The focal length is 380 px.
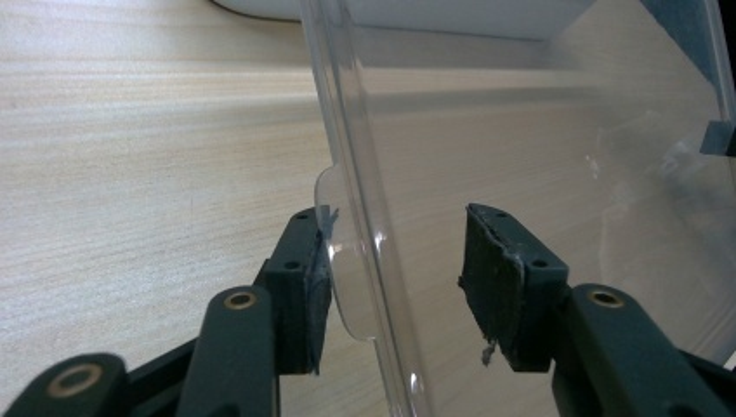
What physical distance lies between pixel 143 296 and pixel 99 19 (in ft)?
0.373

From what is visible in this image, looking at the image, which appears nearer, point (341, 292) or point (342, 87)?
point (341, 292)

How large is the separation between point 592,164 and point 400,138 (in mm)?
158

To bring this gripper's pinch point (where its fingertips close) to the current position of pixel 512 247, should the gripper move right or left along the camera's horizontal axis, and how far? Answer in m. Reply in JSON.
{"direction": "right", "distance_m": 0.021}

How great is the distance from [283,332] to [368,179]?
0.102m

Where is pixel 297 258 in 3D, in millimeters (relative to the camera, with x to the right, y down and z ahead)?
(-15, 10, 79)

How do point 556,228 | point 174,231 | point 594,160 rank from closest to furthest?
point 174,231, point 556,228, point 594,160

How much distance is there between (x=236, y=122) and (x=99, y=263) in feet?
0.234

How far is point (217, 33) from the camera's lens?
0.170 m

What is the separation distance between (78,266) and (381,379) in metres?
0.096

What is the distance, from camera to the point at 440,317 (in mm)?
147

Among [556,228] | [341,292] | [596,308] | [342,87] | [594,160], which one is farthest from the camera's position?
[594,160]

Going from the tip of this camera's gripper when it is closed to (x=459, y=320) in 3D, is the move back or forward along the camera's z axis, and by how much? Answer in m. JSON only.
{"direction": "forward", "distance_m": 0.037}

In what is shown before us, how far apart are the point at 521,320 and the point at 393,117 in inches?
5.37

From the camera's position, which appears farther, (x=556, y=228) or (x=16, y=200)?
(x=556, y=228)

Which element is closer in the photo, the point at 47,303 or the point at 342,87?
the point at 47,303

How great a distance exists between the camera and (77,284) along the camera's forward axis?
4.16 inches

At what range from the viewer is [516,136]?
0.770 ft

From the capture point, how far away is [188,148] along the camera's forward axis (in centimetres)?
13.9

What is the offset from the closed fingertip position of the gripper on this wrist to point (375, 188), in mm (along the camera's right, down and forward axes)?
(-6, -16, 53)

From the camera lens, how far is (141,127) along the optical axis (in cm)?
13.5

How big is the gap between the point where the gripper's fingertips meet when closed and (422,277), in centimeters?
4.8

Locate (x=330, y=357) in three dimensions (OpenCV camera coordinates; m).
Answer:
(-0.013, 0.050, 0.127)

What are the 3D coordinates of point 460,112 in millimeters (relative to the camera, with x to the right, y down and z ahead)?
(54, -56, 219)

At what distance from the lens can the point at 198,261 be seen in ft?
0.402

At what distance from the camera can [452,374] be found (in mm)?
134

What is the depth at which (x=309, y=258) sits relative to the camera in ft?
0.262
